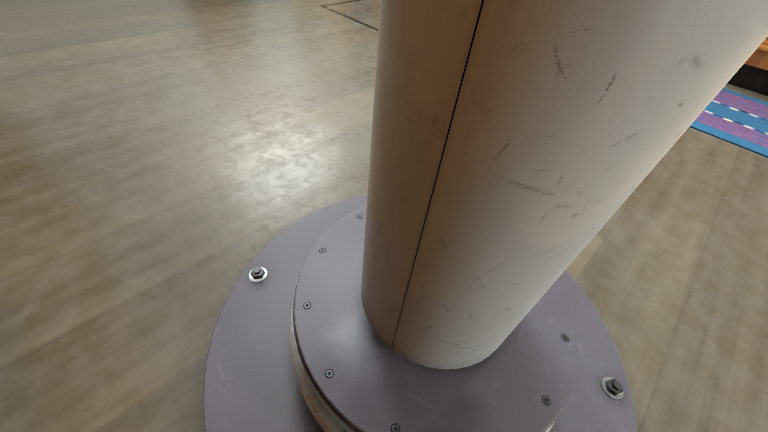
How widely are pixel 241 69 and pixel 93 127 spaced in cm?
43.8

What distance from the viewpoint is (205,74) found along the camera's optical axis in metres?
0.982

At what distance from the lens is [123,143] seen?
723mm

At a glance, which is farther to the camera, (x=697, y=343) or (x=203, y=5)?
(x=203, y=5)

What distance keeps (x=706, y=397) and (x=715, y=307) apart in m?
0.187

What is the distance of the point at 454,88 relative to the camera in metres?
0.130

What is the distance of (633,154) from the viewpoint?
134mm

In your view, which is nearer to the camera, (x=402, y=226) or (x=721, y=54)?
(x=721, y=54)

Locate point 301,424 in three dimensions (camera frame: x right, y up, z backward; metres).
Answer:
(-0.089, -0.226, -0.350)

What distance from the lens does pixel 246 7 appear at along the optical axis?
57.37 inches

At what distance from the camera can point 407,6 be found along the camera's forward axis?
13.1 cm

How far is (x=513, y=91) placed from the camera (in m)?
0.119

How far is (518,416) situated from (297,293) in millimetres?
243

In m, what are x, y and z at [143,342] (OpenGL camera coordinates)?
(-0.325, -0.171, -0.438)

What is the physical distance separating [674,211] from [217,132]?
3.521 ft

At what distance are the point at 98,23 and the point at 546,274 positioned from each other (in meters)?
1.680

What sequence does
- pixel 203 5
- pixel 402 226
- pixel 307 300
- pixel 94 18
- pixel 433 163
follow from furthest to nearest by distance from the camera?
pixel 203 5, pixel 94 18, pixel 307 300, pixel 402 226, pixel 433 163

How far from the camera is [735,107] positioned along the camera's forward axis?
3.736 feet

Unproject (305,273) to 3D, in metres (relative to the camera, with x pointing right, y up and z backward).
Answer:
(-0.090, -0.066, -0.372)

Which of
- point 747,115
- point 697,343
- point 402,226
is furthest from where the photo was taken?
point 747,115

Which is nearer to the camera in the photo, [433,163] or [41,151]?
[433,163]

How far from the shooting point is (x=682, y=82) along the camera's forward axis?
0.112 metres
